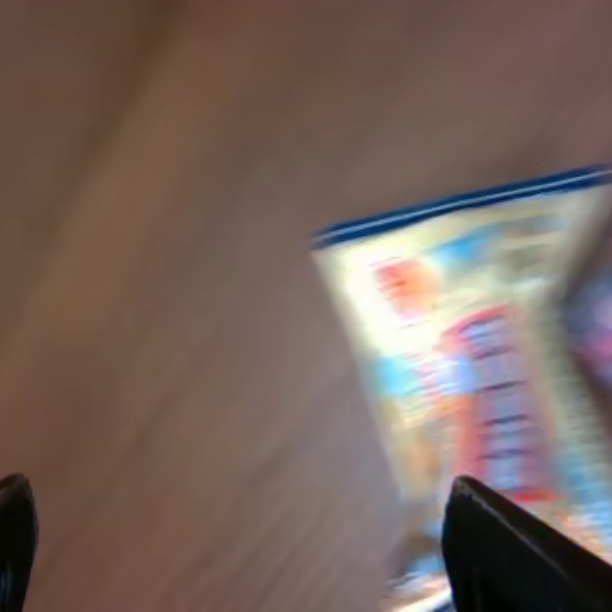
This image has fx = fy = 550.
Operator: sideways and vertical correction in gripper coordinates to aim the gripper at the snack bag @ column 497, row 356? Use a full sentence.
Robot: The in-plane displacement from the gripper axis to the snack bag @ column 497, row 356 amounts to 12.7 cm right and 6.4 cm down.
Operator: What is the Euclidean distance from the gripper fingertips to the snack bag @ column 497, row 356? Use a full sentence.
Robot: Measured at the fingertips, my distance to the snack bag @ column 497, row 356 is 21.6 cm.
